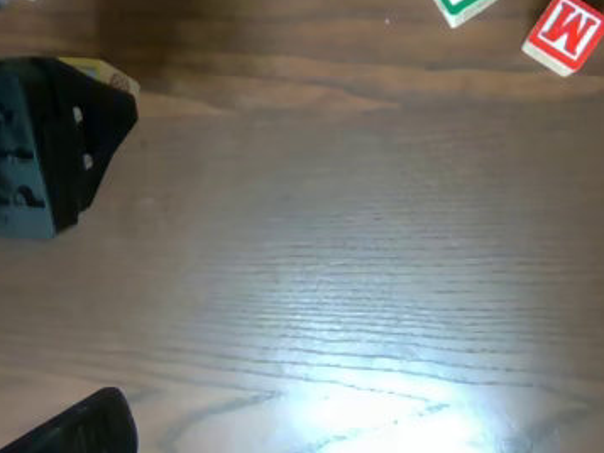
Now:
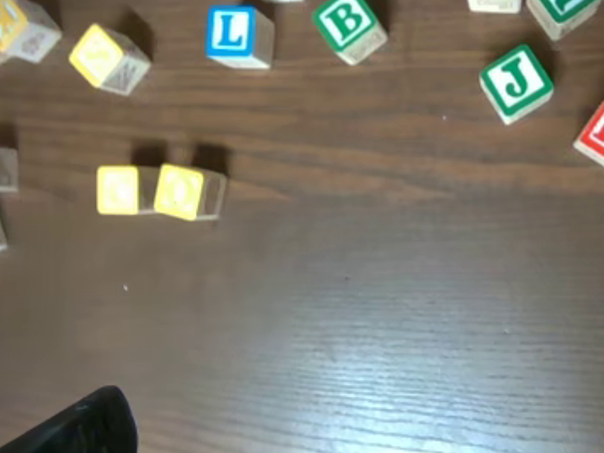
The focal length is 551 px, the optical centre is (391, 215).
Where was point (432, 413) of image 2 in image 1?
[380, 331]
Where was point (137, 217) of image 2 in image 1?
hidden
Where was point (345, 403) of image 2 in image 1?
[292, 325]
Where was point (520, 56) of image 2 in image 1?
out of view
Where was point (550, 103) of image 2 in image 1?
[498, 4]
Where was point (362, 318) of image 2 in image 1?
[306, 238]
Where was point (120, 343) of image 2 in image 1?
[50, 275]
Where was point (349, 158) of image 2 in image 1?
[286, 67]
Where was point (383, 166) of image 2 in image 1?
[322, 75]
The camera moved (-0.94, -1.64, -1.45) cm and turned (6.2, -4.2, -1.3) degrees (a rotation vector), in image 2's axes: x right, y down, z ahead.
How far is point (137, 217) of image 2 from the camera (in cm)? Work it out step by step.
Match in image 1: hidden, so can't triangulate
Depth by eye ≈ 38.0 cm
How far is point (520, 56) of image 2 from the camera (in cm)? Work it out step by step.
Match in image 1: out of view, so can't triangulate
Depth by eye ≈ 29.5 cm
